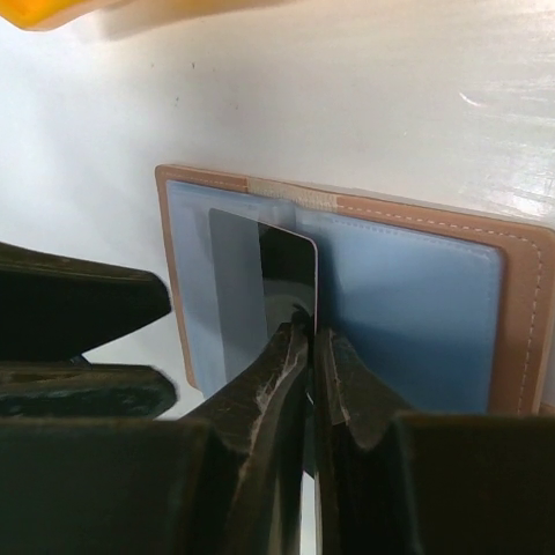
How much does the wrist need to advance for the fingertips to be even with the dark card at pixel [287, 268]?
0.8 in or so.

